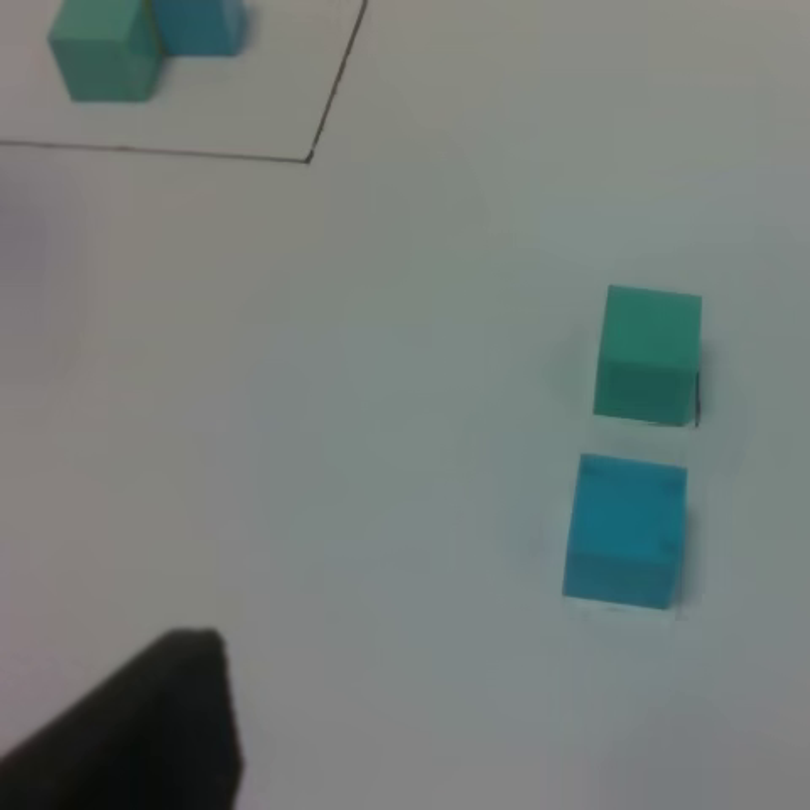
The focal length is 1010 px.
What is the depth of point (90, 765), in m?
0.09
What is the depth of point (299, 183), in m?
0.51
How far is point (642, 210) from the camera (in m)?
0.50
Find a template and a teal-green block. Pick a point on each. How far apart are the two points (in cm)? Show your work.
Template: pixel (107, 46), depth ≈ 50.1 cm
Teal-green block: pixel (648, 350), depth ≈ 39.9 cm
Difference across the image ≈ 29.7 cm
Depth difference = 50.1 − 39.9 = 10.2 cm
Total distance = √(difference across the image² + depth difference²) = √(29.7² + 10.2²) = 31.4 cm
